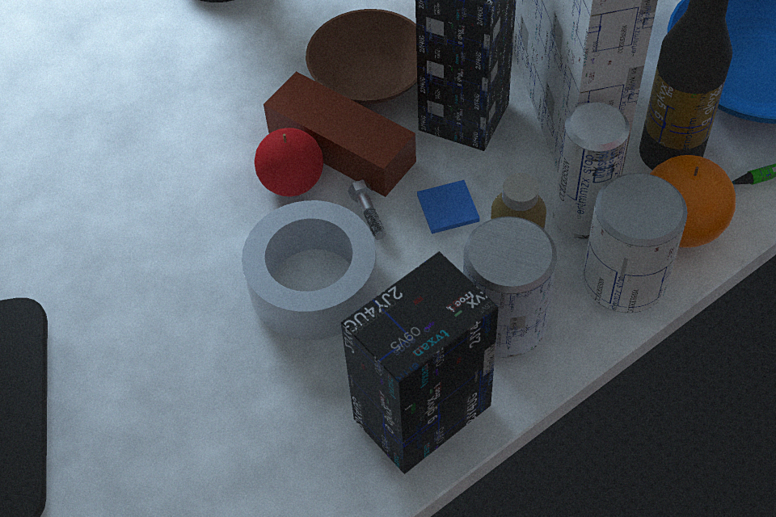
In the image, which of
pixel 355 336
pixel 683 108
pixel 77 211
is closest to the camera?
pixel 355 336

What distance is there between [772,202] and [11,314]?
2.276ft

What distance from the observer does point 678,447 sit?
5.988 ft

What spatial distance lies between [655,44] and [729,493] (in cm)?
84.4

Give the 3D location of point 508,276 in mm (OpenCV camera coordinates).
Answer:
(94, 14, 927)

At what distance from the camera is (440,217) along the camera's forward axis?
108.9 cm

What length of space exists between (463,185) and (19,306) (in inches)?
16.35

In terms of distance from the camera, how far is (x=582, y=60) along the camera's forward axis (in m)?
0.965

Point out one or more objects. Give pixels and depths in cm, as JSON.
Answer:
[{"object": "box", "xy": [421, 360], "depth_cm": 83.3}, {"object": "block", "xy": [344, 132], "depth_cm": 110.2}]

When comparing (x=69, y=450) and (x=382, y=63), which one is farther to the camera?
(x=382, y=63)

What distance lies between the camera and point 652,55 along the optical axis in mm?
1200

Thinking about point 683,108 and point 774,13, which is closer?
point 683,108

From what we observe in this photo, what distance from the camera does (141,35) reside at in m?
1.242

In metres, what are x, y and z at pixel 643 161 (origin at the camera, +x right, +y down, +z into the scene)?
(0.242, -0.092, 1.125)

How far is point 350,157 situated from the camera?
109.9 cm

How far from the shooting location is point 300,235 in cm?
106.1

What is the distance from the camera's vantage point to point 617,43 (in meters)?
0.952

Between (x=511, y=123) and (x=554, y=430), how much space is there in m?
0.812
